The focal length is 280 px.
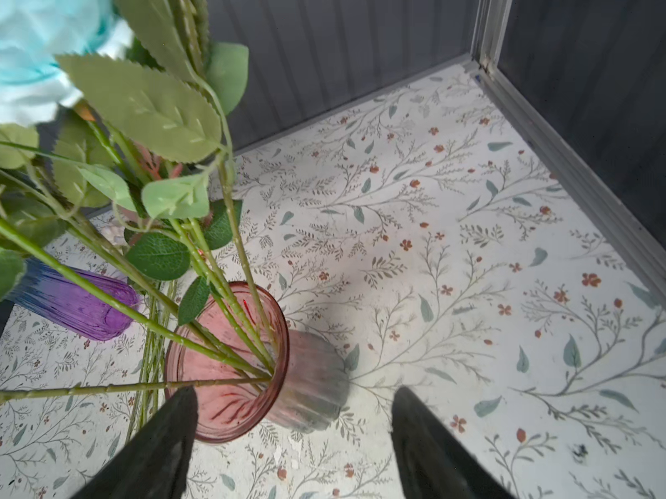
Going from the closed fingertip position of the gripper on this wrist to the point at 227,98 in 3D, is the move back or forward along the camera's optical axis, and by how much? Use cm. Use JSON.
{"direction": "forward", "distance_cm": 4.3}

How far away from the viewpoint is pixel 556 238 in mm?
388

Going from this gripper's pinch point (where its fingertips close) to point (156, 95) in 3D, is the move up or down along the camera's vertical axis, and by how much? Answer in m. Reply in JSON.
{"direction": "up", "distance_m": 0.104}

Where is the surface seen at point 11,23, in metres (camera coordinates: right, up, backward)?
(-0.097, 0.065, -0.070)

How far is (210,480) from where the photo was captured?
13.58 inches

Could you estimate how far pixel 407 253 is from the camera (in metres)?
0.422

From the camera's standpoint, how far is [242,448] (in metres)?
0.354

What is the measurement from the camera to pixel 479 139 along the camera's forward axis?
0.480 metres

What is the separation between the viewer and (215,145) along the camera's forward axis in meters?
0.119

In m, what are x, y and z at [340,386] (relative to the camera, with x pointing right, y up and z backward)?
(0.006, -0.151, -0.338)

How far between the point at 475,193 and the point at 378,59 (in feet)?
1.072

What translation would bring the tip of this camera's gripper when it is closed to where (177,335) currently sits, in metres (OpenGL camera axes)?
(-0.090, -0.006, -0.083)

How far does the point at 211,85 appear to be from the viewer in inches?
5.16

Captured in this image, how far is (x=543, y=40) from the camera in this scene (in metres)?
0.472

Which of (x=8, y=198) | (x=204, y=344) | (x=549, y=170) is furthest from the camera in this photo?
(x=549, y=170)

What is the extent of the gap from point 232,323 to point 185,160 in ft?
0.449

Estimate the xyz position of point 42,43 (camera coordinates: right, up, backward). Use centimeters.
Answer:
(-9.3, 6.2, -7.6)

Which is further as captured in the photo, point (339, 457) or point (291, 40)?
point (291, 40)

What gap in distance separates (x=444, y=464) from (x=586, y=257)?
0.405 meters

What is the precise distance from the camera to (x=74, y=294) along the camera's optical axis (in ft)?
1.278

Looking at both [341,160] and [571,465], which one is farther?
[341,160]

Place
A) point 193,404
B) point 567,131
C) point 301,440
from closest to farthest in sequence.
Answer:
point 193,404
point 301,440
point 567,131

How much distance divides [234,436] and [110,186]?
149 mm

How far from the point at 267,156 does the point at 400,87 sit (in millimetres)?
301

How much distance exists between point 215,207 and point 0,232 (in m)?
0.105

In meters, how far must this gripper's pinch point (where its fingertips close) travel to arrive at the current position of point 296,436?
0.307

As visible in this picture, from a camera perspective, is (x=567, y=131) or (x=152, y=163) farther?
(x=567, y=131)
